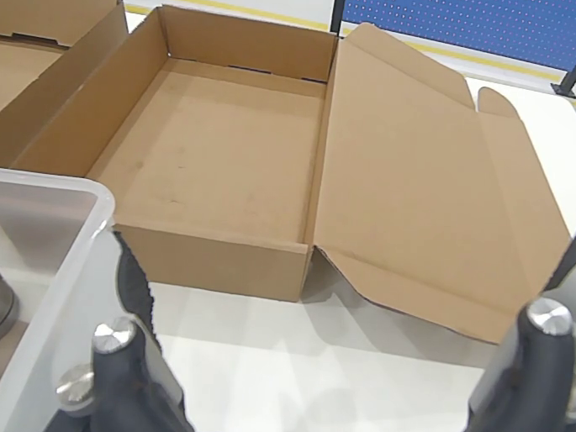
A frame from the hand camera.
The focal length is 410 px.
- What does the cardboard box seen at (245,147) measure lengthwise?
- around 48.4 cm
- Depth estimate for the cardboard box seen at (245,147), please.
- around 41.4 cm
